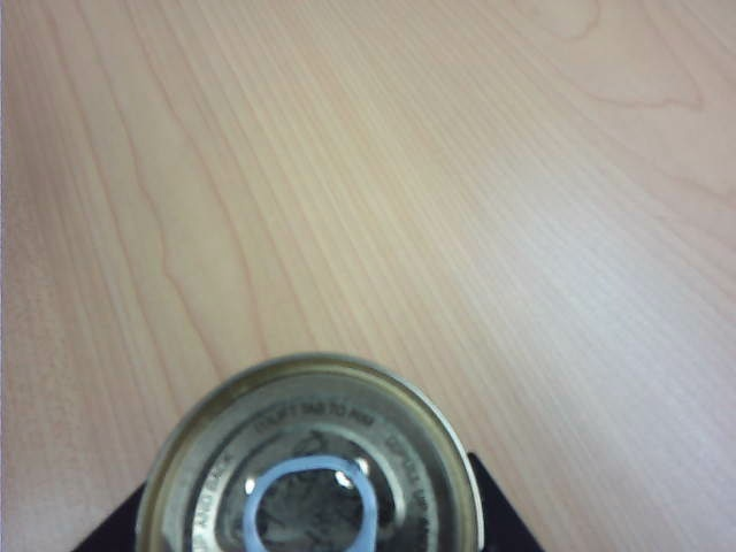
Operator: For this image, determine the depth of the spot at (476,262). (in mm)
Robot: 192
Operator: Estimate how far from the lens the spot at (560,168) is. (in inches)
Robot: 8
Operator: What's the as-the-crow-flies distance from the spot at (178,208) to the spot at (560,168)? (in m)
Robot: 0.15
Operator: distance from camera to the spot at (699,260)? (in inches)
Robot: 7
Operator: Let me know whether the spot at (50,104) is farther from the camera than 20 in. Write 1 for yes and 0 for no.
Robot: 0
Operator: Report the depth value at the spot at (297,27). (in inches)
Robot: 10
